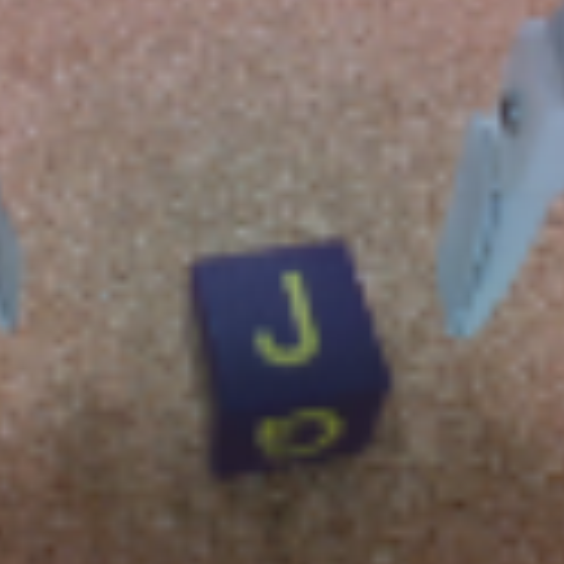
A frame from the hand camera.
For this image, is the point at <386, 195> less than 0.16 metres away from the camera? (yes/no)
No

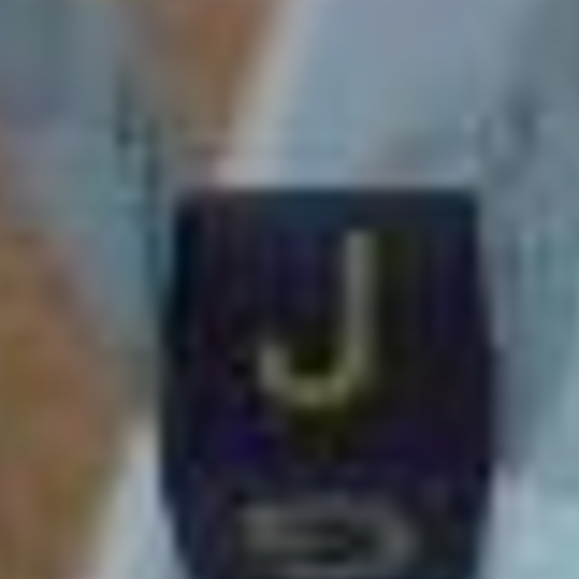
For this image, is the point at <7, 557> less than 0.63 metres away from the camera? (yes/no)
Yes

